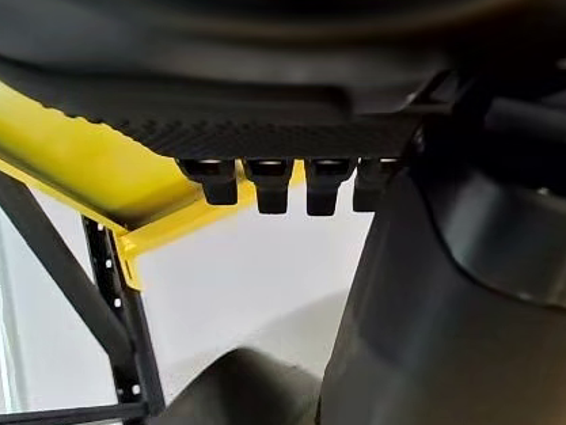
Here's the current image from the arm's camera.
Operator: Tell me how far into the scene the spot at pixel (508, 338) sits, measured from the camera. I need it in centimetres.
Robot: 6.0
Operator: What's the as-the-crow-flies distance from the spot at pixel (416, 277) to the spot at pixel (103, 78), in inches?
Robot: 2.2
